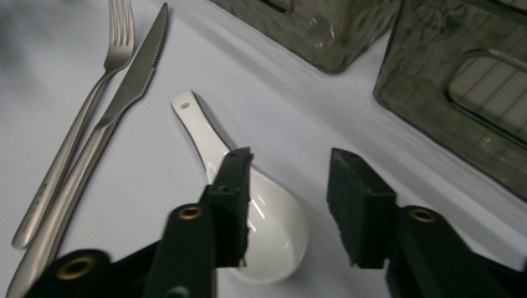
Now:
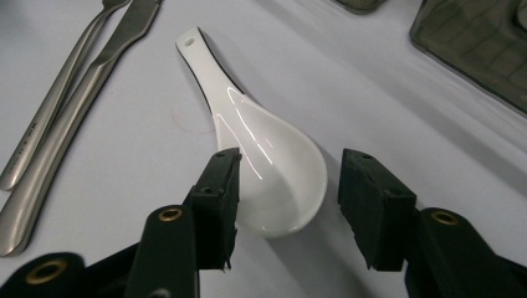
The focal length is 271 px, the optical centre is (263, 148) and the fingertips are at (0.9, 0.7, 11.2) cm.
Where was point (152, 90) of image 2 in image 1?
[150, 148]
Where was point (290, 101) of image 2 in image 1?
[273, 157]
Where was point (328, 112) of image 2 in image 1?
[306, 166]
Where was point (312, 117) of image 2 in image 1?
[292, 172]
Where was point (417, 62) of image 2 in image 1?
[381, 118]
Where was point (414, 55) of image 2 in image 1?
[378, 111]
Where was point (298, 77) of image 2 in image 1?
[279, 134]
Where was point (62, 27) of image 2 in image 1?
[68, 90]
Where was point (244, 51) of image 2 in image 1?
[232, 111]
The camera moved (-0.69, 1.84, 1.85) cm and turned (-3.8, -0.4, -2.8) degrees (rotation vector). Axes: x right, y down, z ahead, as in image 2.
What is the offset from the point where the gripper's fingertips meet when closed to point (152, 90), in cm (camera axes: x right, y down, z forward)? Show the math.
In image 1: (150, 148)
Lens distortion: small
With the camera's turn undone = (150, 148) rotated by (3.8, 0.4, 2.8) degrees = (152, 125)
Disparity in y = 125 - 90 = 35 px
Pixels from centre = 125 - 148 = -23 px
Depth = (focal length * move down - pixels from centre * move ahead) / disparity = (271 * 1.84 - (-23) * 1.85) / 35 = (498.64 - (-42.55)) / 35 = 541.19 / 35 = 15.5 cm
Right of the camera = (x - centre x) * depth / focal length = (152 - 263) * 15.5 / 271 = -6.3 cm
Down from the camera = (y - centre y) * depth / focal length = (90 - 148) * 15.5 / 271 = -3.3 cm
From the fingertips = (right, down, depth) - fingertips = (-6.3, -3.3, 15.5) - (0.9, 0.7, 11.2) = (-7.2, -4.0, 4.3) cm
Would closing now pinch that exact spot? no
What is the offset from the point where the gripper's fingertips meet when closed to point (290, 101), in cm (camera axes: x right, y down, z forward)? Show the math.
In image 1: (273, 157)
Lens distortion: small
With the camera's turn undone = (273, 157) rotated by (3.8, 0.4, 2.8) degrees = (275, 140)
Disparity in y = 140 - 101 = 39 px
Pixels from centre = 140 - 148 = -8 px
Depth = (focal length * move down - pixels from centre * move ahead) / disparity = (271 * 1.84 - (-8) * 1.85) / 39 = (498.64 - (-14.8)) / 39 = 513.44 / 39 = 13.2 cm
Right of the camera = (x - centre x) * depth / focal length = (290 - 263) * 13.2 / 271 = 1.3 cm
Down from the camera = (y - centre y) * depth / focal length = (101 - 148) * 13.2 / 271 = -2.3 cm
From the fingertips = (right, down, depth) - fingertips = (1.3, -2.3, 13.2) - (0.9, 0.7, 11.2) = (0.4, -3.0, 2.0) cm
Would closing now pinch that exact spot? no
